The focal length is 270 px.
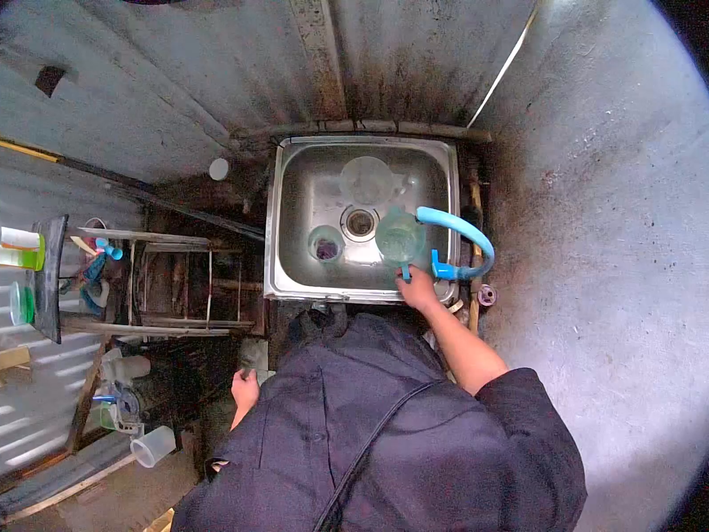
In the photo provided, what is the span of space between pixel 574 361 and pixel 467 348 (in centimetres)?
19.2

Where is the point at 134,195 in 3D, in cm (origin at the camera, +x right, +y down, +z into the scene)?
(-108.4, -36.6, 100.1)

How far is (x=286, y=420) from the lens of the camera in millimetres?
238

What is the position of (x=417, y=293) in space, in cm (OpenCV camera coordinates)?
(13.2, 5.6, 56.4)

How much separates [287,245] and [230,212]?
1.809 feet

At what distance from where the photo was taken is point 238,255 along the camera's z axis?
1219mm

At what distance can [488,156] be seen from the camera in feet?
2.00

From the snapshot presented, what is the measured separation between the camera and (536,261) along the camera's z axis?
43.7 centimetres

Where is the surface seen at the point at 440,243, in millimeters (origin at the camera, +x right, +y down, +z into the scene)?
(215, -57, 661)

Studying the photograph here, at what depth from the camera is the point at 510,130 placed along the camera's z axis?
1.627 feet

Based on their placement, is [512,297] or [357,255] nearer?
[512,297]

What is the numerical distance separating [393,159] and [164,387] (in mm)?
1078

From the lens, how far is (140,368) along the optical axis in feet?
2.43

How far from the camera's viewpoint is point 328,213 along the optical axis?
77.9 centimetres

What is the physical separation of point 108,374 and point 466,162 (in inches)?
57.39

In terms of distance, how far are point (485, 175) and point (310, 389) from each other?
2.142ft

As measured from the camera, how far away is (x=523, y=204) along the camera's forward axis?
0.48 m

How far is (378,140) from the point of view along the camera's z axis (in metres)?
0.67

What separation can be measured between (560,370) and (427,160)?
59.9 centimetres
